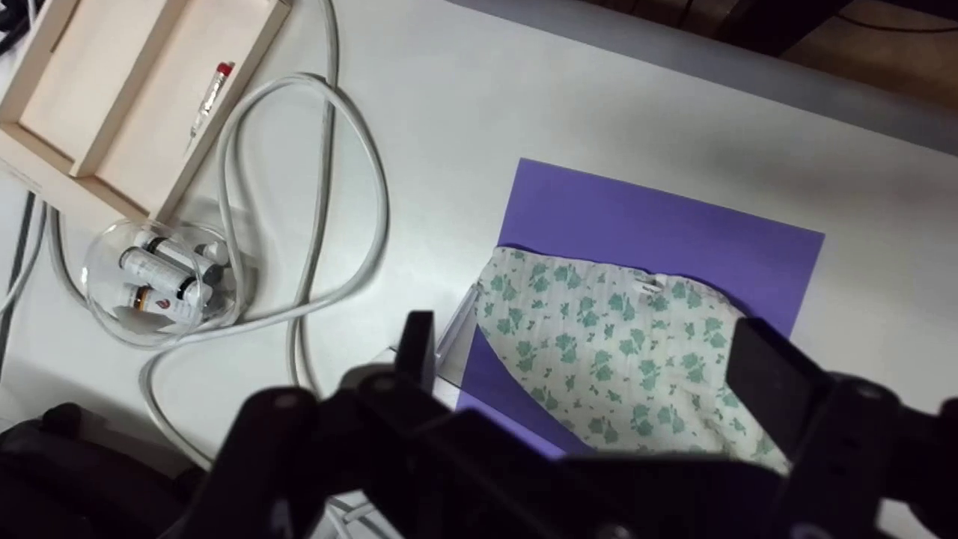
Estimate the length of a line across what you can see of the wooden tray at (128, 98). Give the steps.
Actual span: about 19.6 cm
Edge pixels: (35, 27), (217, 133)
Span in pixels = sqrt((217 - 35)^2 + (133 - 27)^2) = 211 px
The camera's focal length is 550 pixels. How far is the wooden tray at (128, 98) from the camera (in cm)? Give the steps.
Distance from the camera = focal length * actual span / span in pixels = 550 * 19.6 / 211 = 51.1 cm
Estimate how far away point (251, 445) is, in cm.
9.5
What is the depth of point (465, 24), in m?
0.479
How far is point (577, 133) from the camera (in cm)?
47.3
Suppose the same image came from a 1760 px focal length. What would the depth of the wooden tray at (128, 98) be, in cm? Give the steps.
Distance from the camera = focal length * actual span / span in pixels = 1760 * 19.6 / 211 = 163.5 cm
